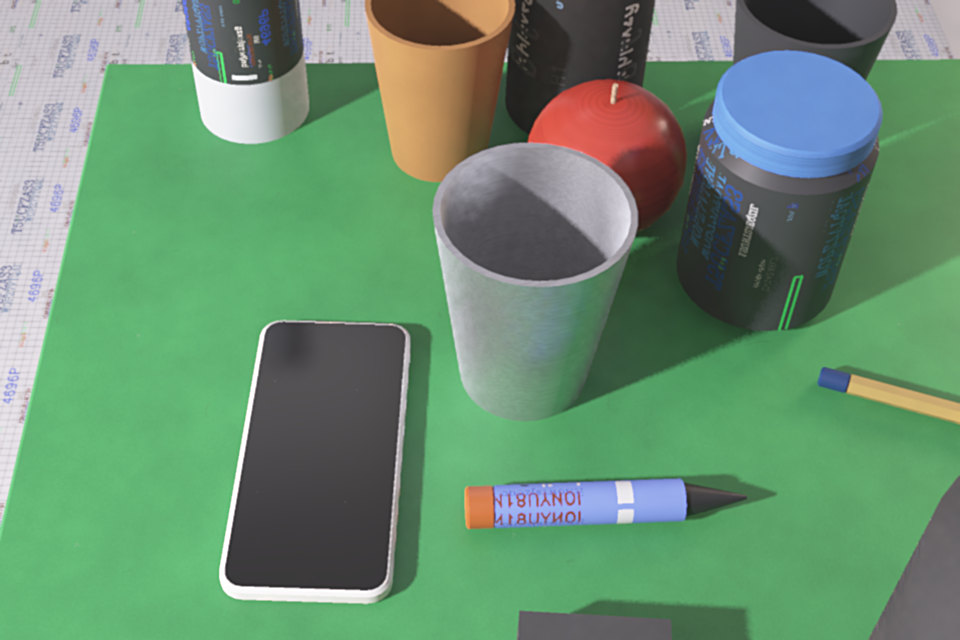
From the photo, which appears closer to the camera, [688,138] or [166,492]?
[166,492]

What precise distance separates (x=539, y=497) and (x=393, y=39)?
23.0 cm

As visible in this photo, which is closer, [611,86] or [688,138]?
[611,86]

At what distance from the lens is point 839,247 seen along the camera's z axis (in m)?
0.605

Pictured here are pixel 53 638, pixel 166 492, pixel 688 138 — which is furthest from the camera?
pixel 688 138

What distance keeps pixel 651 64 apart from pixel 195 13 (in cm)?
26.6

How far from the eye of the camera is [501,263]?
0.608 m

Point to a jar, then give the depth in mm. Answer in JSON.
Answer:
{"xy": [777, 189], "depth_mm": 567}

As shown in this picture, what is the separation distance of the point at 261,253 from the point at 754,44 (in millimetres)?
267

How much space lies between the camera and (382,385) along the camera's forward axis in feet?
1.979

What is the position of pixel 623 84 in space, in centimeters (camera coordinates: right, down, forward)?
(7.0, -11.6, 65.1)

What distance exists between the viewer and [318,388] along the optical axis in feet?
1.972

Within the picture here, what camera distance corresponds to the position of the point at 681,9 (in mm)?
2215

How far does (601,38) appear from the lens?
0.671 m

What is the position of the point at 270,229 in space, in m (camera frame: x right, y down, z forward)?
(-0.107, -0.046, 0.678)

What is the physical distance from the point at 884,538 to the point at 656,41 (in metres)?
1.686

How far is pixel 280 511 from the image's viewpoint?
558 millimetres

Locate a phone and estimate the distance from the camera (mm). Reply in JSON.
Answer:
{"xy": [320, 465], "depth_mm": 574}

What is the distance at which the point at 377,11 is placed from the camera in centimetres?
66.3
